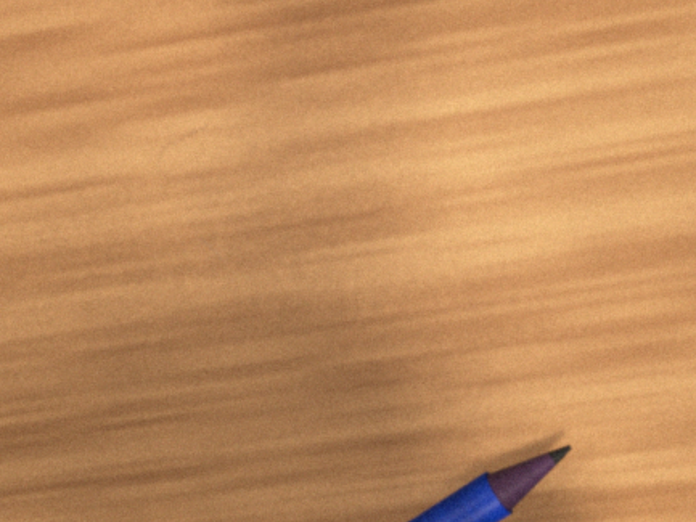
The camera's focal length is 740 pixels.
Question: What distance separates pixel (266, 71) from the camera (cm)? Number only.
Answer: 13.3

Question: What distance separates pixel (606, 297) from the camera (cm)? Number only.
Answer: 14.0

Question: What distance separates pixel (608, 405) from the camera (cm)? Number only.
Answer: 14.6

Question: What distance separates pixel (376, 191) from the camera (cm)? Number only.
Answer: 13.7

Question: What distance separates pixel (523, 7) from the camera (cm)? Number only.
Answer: 12.8

